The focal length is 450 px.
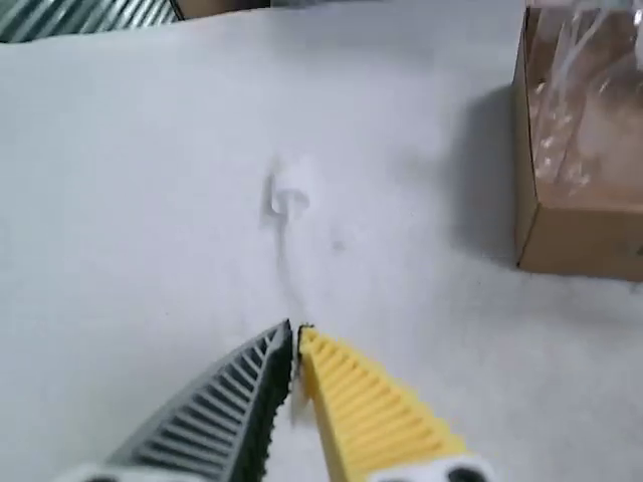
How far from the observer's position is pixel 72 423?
0.231m

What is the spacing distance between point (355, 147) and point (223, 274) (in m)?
0.123

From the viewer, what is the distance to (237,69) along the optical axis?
0.375 metres

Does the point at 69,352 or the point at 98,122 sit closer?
the point at 69,352

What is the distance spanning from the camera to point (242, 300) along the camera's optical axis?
0.255 metres

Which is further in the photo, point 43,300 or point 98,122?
point 98,122

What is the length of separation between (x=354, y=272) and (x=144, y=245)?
13.6 centimetres

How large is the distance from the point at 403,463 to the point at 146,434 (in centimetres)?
4.8

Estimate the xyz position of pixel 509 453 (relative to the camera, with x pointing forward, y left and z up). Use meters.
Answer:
(0.199, -0.082, -0.092)

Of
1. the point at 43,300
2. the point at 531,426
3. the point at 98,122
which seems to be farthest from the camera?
the point at 98,122

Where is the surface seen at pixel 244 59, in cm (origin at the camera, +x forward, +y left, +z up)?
(38.0, 6.5, 15.3)

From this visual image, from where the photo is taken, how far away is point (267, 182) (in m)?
0.301

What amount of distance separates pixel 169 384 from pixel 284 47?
0.924 feet

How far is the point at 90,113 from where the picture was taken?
14.68 inches

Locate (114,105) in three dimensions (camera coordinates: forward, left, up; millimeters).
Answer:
(374, 171, 112)

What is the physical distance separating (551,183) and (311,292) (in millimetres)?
134

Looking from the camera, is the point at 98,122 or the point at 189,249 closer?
the point at 189,249

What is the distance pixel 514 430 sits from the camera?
0.667ft

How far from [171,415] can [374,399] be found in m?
0.042

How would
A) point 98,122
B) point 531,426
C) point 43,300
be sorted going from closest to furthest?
point 531,426, point 43,300, point 98,122

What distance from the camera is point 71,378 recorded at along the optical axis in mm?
244

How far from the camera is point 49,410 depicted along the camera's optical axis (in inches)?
9.31

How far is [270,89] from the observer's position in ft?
1.160
